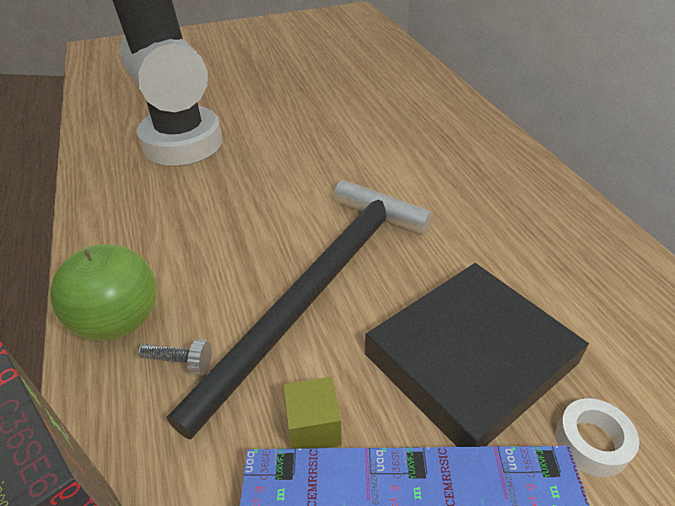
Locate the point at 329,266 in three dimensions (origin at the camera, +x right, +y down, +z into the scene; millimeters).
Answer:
(-8, 13, 491)

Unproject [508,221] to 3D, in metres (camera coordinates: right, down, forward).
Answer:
(0.187, -0.035, 0.571)

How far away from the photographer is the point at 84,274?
0.41m

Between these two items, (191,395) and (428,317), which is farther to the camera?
(428,317)

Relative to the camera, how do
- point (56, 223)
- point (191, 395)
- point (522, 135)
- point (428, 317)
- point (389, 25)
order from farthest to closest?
point (389, 25) > point (522, 135) > point (56, 223) > point (428, 317) > point (191, 395)

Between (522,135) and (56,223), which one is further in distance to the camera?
(522,135)

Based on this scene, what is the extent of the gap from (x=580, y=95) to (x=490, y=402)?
1.772ft

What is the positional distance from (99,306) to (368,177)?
1.130ft

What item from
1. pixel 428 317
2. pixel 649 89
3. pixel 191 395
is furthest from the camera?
pixel 649 89

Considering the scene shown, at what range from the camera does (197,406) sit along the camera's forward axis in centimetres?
38.5

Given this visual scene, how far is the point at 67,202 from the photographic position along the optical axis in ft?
2.00

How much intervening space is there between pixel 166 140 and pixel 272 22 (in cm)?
50.2

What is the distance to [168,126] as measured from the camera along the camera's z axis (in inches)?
25.27

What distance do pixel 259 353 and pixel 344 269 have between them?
13.6 centimetres

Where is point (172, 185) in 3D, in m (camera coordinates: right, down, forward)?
(-0.200, -0.082, 0.631)

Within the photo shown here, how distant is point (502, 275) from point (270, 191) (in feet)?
0.92

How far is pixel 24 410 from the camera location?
0.22m

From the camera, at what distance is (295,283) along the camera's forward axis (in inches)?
18.69

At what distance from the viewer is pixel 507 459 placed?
351 millimetres

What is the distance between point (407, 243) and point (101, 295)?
29.7 centimetres

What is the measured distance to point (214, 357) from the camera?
44.6cm

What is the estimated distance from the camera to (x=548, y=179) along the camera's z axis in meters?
0.63
